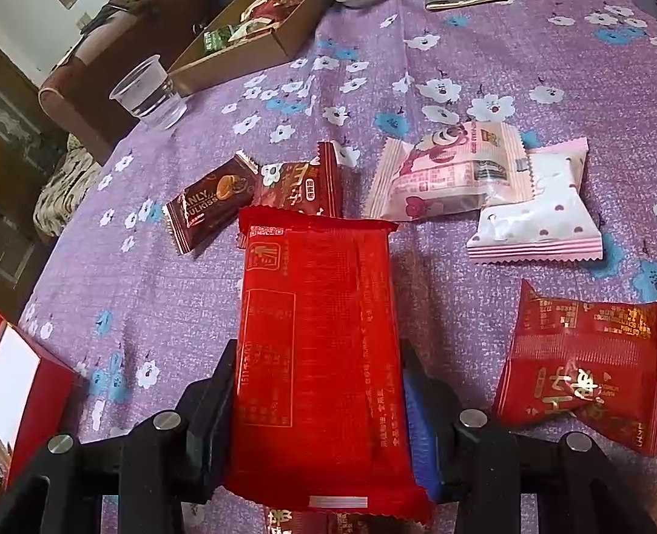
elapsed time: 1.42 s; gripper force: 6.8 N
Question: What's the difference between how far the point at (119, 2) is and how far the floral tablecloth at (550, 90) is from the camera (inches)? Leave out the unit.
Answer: 33.1

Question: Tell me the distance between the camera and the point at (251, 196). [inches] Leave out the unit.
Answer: 9.1

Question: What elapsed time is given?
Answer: The elapsed time given is 1.42 s.

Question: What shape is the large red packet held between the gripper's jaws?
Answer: The large red packet is rectangular.

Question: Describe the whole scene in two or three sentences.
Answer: A black gripper is positioned around a large red packet above a table covered with a patterned cloth. Several smaller wrapped snacks in red, brown, pink and white packaging lie nearby. Farther back there are a clear plastic cup and an open cardboard box with more packets in it.

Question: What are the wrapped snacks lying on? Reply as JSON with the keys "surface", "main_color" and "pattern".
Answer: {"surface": "tablecloth", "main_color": "purple", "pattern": "floral"}

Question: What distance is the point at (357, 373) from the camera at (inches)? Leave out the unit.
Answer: 4.0

